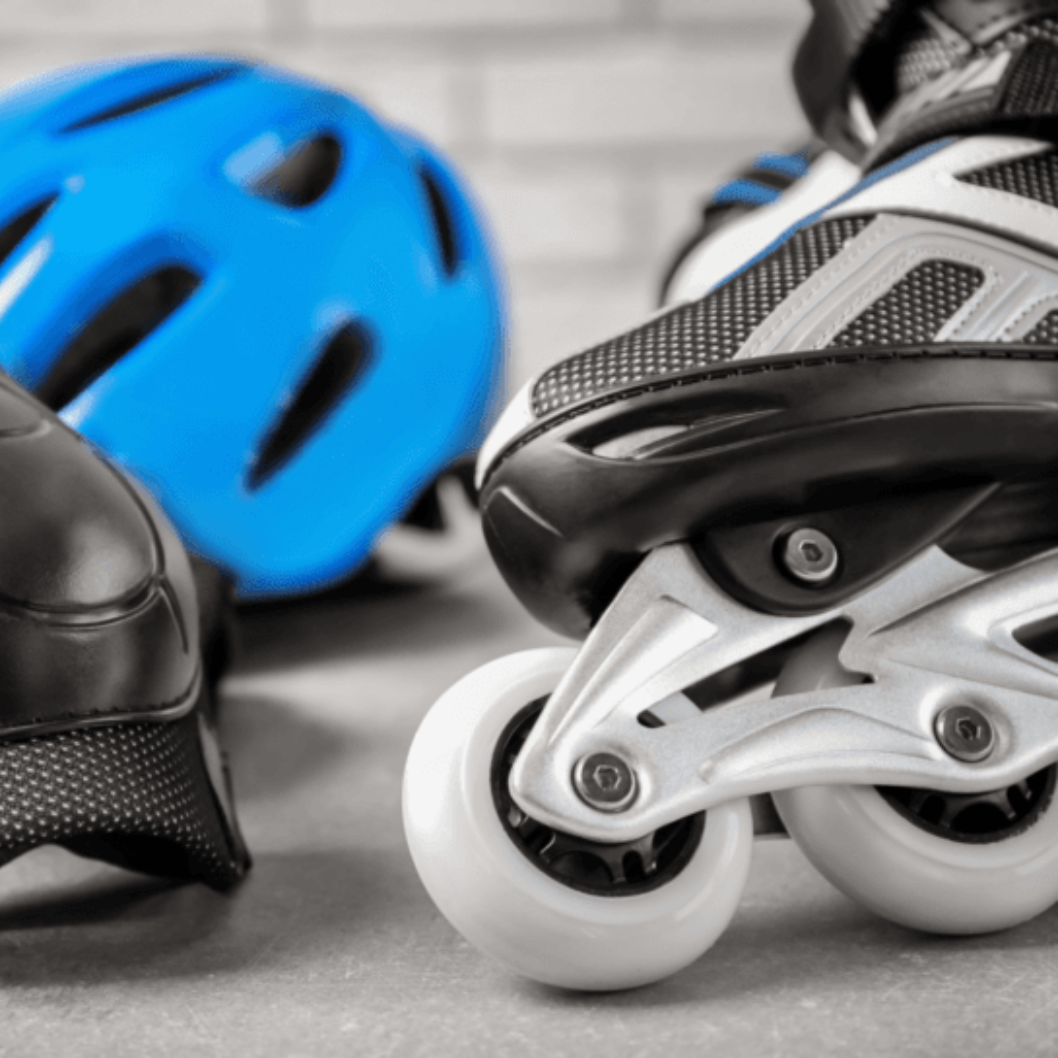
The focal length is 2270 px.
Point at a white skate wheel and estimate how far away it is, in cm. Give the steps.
Position in the image: (521, 886)
Edge pixels: (412, 742), (688, 963)
Size in pixels = √((688 - 412)² + (963 - 742)²) = 354 px
Physical size ≈ 7.2 cm
Depth = focal length · physical size / size in pixels = 2270 · 7.2 / 354 = 46.2 cm
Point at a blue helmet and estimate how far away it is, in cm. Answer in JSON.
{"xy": [206, 296], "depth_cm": 73.0}
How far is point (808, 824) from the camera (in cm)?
48.8
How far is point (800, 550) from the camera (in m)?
0.499
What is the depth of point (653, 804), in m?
0.467
